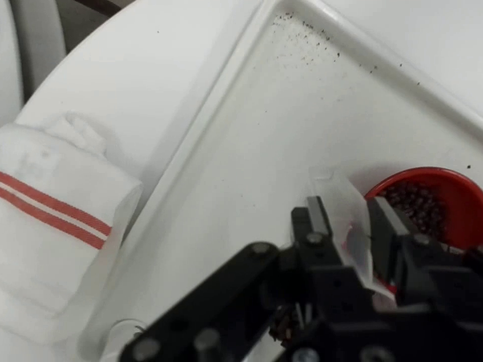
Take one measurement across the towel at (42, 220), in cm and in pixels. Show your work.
Real span: about 20.6 cm
Endpoints: (0, 325), (82, 121)
Span in the image = sqrt((82 - 0)^2 + (325 - 121)^2) = 220 px
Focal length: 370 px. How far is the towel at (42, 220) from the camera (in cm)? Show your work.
Distance from the camera = focal length * real span / span in the image = 370 * 20.6 / 220 = 34.6 cm
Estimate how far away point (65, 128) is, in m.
0.373
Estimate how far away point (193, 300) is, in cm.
9.8
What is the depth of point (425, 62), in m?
0.398
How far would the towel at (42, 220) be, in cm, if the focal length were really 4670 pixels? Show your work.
Distance from the camera = focal length * real span / span in the image = 4670 * 20.6 / 220 = 437.3 cm
